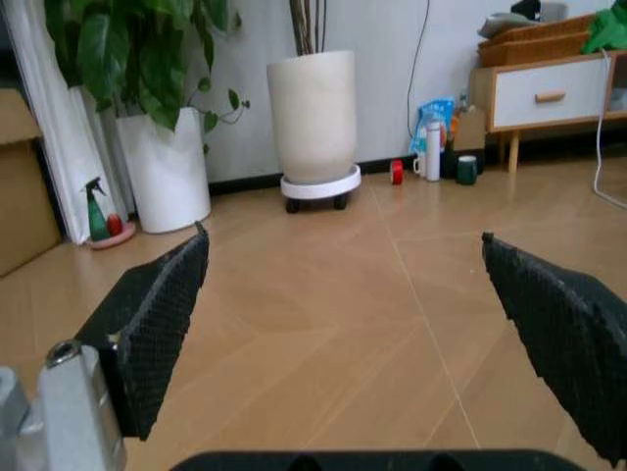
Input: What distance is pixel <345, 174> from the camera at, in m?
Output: 1.44 metres
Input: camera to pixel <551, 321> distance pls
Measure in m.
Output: 0.10 metres
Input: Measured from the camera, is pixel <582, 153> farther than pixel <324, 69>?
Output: yep
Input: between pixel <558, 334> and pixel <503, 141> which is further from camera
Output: pixel <503, 141>
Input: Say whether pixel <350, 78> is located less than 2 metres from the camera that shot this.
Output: yep
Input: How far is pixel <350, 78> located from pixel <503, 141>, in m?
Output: 0.97 metres
